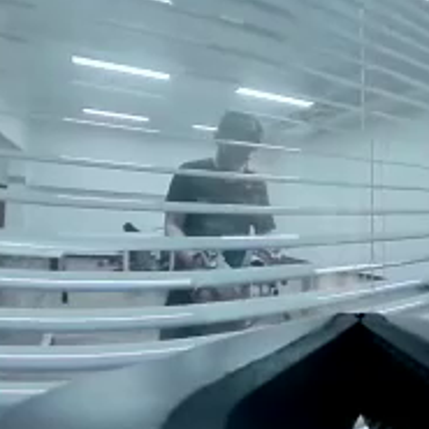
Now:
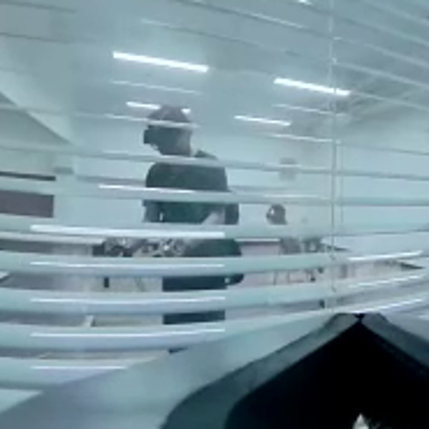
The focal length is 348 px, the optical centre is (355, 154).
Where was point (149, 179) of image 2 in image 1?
moved
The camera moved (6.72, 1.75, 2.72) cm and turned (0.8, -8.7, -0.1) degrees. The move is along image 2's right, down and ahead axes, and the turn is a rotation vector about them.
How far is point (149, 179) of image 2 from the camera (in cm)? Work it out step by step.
Same point in image 1: it moved, so can't triangulate
Depth ≈ 18.9 cm
